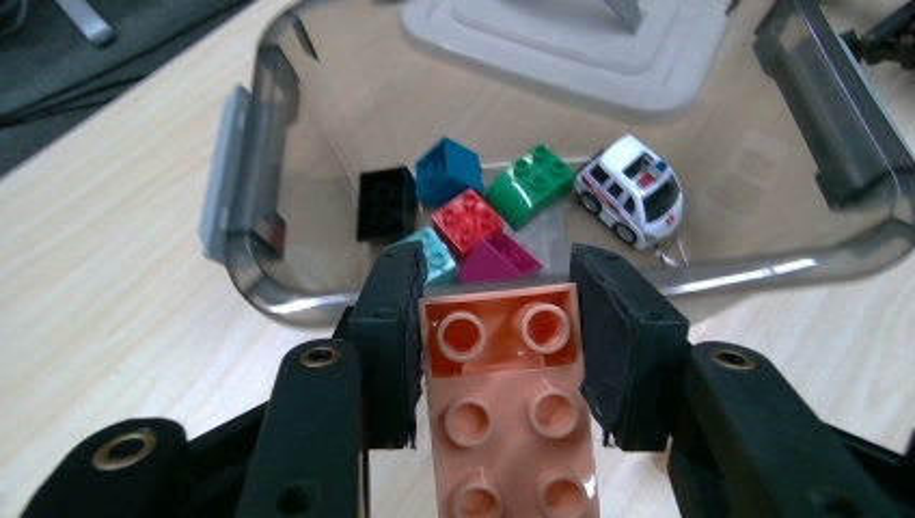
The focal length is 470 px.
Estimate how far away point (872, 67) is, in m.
0.339
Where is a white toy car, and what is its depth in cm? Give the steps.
Position in the image: (631, 193)
Edge pixels: (594, 156), (675, 228)
Size in pixels = √((675 - 594)² + (228 - 156)²) = 108 px
Actual size ≈ 6.4 cm
Depth = focal length · actual size / size in pixels = 470 · 6.4 / 108 = 27.9 cm
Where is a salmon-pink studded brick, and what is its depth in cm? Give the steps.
Position in the image: (508, 398)
Edge pixels: (430, 413), (583, 398)
Size in pixels = √((583 - 430)² + (413 - 398)²) = 154 px
Actual size ≈ 3.0 cm
Depth = focal length · actual size / size in pixels = 470 · 3.0 / 154 = 9.2 cm
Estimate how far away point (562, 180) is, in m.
0.289
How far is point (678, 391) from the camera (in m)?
0.075
